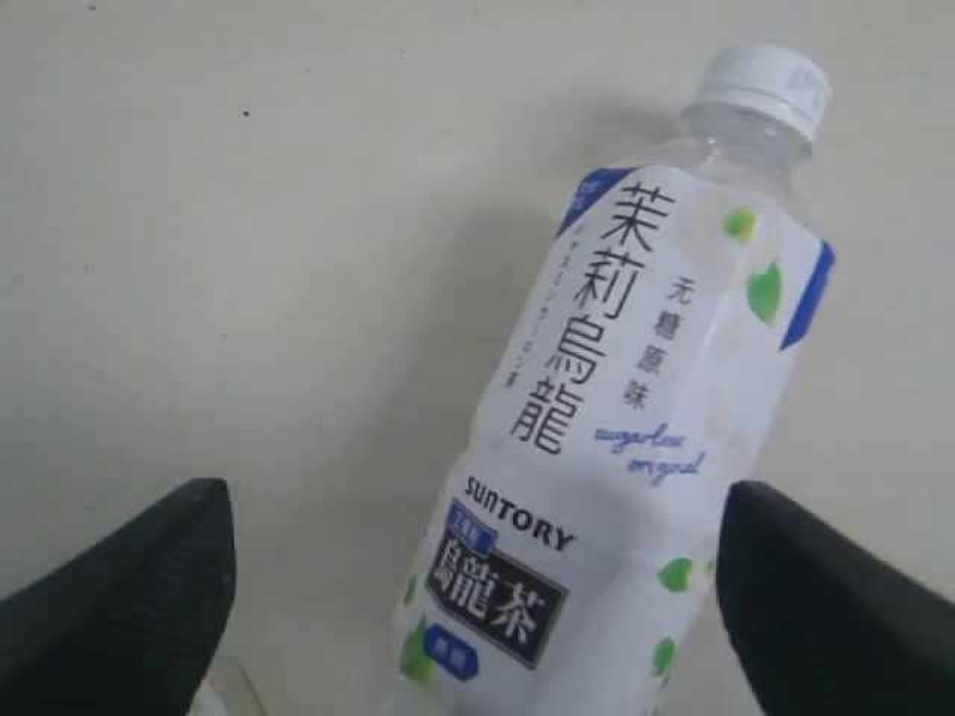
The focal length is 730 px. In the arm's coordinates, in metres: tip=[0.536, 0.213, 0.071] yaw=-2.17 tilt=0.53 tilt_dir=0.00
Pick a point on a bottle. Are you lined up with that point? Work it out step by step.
Bottle: at (561, 578)
Going straight down, the gripper lands at: (516, 497)
Error right in the picture ≈ 0.009 m
Error up in the picture ≈ -0.015 m
Picture right, in the arm's axes = (cos(yaw), sin(yaw)) = (cos(-2.17), sin(-2.17)) = (-0.564, -0.826)
Picture up, in the arm's axes = (-sin(yaw), cos(yaw)) = (0.826, -0.564)
Move = error right · picture right + error up · picture up = 0.009 · (-0.564, -0.826) + (-0.015) · (0.826, -0.564) = (-0.017, 0.001) m
Goal = tip + move = (0.536, 0.213) + (-0.017, 0.001) = (0.519, 0.214) m
Distance to move = √((-0.017)² + 0.001²) = 0.017 m
Lined up (within 0.02 m)? 0.017 < 0.02, so yes
